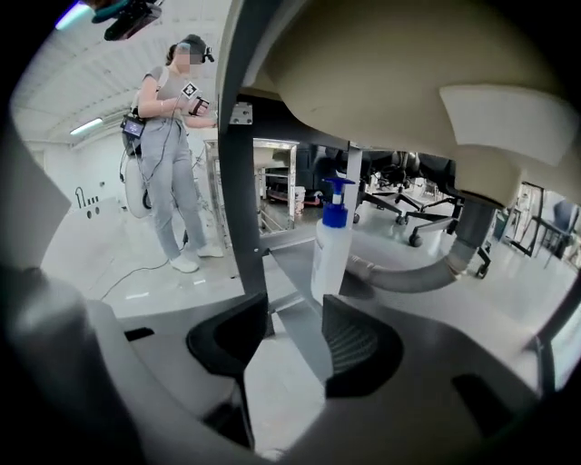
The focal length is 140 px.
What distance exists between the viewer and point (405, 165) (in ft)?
2.38

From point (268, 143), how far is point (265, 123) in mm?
444

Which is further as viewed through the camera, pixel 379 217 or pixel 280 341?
pixel 379 217

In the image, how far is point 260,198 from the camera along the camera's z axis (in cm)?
137.3

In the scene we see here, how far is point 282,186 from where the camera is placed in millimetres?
1236

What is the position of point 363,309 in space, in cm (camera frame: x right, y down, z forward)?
(3.8, 4.4, 6.4)

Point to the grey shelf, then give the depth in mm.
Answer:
(289,258), 296 mm

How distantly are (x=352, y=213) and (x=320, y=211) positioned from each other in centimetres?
58.1

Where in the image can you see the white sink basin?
(381, 73)

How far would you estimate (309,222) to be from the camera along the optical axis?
0.83m

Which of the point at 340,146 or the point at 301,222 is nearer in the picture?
the point at 340,146

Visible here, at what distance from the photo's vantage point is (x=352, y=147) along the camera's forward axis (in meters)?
0.34

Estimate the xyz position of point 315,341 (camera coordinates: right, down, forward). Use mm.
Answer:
(63, 331, 329)

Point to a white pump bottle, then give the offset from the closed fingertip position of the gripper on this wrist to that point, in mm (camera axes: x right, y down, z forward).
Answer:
[330, 244], offset (48, -35, 40)

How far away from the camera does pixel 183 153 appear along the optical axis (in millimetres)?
597

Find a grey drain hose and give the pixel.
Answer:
[427,273]

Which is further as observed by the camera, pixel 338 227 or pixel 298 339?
pixel 298 339

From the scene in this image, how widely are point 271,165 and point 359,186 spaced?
0.68 m

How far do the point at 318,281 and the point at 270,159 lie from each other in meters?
0.72

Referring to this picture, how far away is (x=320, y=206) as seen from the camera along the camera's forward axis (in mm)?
1105

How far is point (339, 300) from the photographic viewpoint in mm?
81
